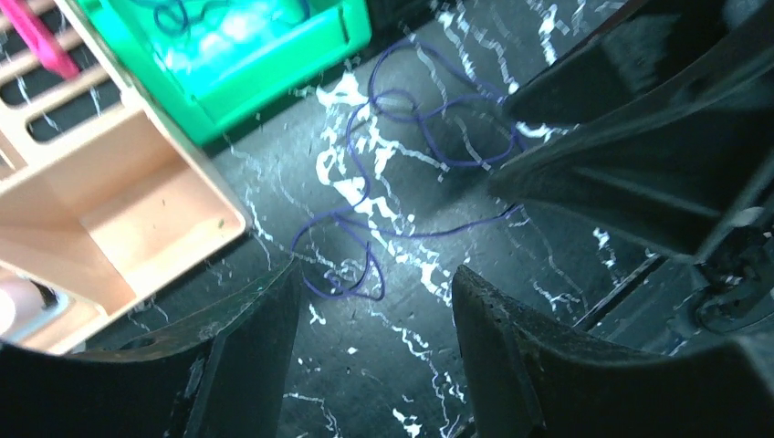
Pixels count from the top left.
Q: How far should you strafe to line up with the pink pen (centimetres)?
A: 16.7 cm to the left
Q: How far forward along the gripper's pointing direction does the pink pen sit relative to the gripper's fingertips (centimetres)?
A: 11.3 cm
Q: The peach file organizer near column 121, row 210 closer than 30 cm to the fingertips? Reply YES or NO.
A: YES
